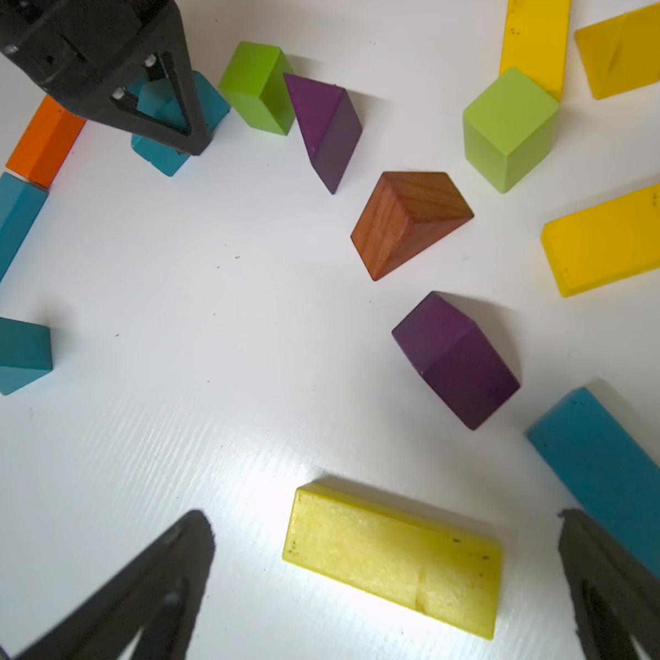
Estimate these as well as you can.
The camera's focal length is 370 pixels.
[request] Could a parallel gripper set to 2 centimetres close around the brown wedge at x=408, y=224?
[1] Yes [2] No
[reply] [2] No
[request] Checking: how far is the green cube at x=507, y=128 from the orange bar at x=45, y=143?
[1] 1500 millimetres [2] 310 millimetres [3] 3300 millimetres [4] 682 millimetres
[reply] [2] 310 millimetres
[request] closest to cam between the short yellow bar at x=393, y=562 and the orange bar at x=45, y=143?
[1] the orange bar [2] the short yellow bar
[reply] [2] the short yellow bar
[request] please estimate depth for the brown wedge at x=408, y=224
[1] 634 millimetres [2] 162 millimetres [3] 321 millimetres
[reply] [2] 162 millimetres
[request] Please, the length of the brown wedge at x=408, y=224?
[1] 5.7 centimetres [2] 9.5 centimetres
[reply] [1] 5.7 centimetres
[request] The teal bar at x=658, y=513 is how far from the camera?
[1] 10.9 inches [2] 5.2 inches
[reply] [2] 5.2 inches
